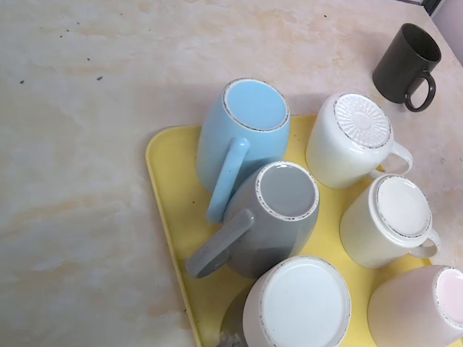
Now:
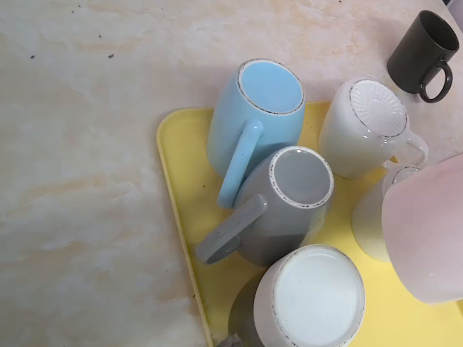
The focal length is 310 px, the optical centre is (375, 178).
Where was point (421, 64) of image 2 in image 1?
[405, 75]
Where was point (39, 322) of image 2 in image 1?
[31, 341]
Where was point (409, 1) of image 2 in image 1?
[393, 13]
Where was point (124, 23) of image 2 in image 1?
[112, 46]
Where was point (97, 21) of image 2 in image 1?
[85, 45]
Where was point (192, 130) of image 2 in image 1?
[180, 148]
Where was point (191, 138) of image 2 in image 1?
[180, 156]
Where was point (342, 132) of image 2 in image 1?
[328, 145]
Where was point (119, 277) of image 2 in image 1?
[110, 294]
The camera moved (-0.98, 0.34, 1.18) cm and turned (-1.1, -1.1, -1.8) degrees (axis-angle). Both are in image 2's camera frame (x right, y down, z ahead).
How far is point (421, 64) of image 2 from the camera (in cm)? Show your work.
Match in image 1: (405, 75)
Lens distortion: small, but non-square pixels can throw off triangulation
Depth by eye: about 49.5 cm
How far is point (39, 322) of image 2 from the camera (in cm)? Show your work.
Match in image 1: (31, 341)
Lens distortion: small, but non-square pixels can throw off triangulation
Depth by eye: about 21.2 cm
